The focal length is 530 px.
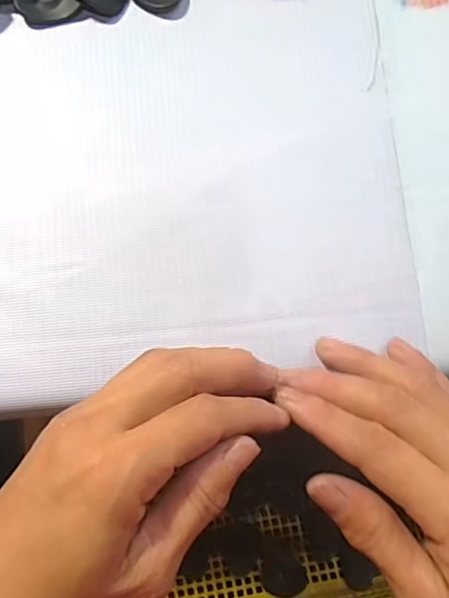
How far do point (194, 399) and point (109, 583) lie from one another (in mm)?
63

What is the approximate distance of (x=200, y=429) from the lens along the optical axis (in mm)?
180

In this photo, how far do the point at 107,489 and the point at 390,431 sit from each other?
0.108 meters

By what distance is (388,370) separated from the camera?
226mm

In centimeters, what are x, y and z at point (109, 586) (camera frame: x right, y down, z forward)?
(-3.6, 9.0, 16.5)

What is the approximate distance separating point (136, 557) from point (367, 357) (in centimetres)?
12.3

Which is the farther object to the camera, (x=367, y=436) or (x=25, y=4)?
(x=25, y=4)

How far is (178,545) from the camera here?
177mm

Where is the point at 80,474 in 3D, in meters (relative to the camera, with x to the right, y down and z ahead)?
(-0.045, 0.055, 0.163)

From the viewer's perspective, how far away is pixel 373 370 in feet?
0.749

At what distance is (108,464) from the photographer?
0.539 ft

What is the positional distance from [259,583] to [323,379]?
28.5 cm

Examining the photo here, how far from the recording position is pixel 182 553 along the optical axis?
177 millimetres

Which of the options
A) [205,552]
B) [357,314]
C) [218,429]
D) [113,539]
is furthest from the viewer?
[205,552]

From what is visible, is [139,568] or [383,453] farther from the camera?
[383,453]

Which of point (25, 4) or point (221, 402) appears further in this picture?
point (25, 4)

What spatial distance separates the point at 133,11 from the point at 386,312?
204 mm

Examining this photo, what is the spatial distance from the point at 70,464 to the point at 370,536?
11.3 cm

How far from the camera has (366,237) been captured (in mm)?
261

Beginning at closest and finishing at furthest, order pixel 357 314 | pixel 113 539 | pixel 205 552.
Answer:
pixel 113 539, pixel 357 314, pixel 205 552

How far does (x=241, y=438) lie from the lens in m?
0.191

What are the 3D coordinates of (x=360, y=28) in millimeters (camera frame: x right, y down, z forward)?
(71, -142, 277)

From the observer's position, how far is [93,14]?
27.0cm
